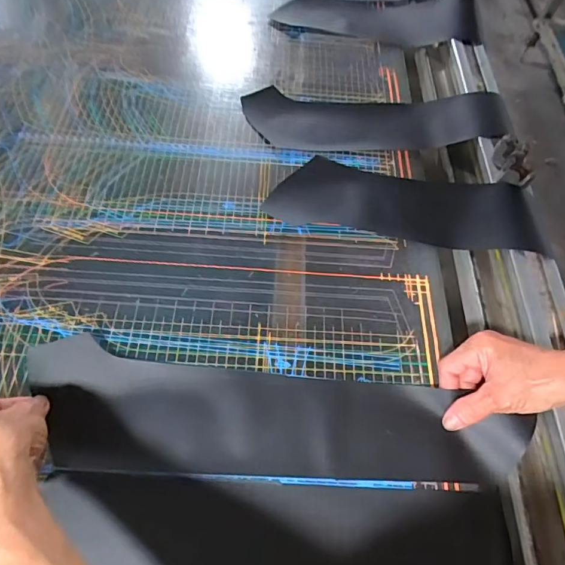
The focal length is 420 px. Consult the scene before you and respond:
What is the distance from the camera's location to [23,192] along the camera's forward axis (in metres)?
0.51

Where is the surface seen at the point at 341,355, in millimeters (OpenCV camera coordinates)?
(62, 76, 436)

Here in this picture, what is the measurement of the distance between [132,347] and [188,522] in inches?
6.73

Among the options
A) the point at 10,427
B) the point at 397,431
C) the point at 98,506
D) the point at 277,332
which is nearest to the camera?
the point at 10,427

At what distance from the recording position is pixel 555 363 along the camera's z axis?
1.171 feet

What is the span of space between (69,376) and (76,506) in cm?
11.1

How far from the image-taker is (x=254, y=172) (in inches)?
21.66

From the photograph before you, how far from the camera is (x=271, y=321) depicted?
45.0 cm

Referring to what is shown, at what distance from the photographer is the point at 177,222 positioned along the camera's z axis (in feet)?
1.65

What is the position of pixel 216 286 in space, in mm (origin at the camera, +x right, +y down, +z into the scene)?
(-73, 5, 466)

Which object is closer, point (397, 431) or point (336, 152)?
point (397, 431)

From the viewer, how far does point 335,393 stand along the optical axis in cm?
41.5

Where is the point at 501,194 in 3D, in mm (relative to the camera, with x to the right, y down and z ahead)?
(273, -110, 521)

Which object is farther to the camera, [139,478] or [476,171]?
[476,171]

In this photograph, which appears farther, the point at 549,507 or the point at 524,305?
the point at 524,305

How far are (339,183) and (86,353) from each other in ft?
1.16

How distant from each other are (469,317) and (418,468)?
0.20 meters

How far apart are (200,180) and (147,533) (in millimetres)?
385

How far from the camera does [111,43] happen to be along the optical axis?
2.209ft

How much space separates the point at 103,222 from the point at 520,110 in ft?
5.81

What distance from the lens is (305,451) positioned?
38.6 centimetres

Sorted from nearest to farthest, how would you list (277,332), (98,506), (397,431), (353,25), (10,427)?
(10,427), (98,506), (397,431), (277,332), (353,25)

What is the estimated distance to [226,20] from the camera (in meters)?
0.73
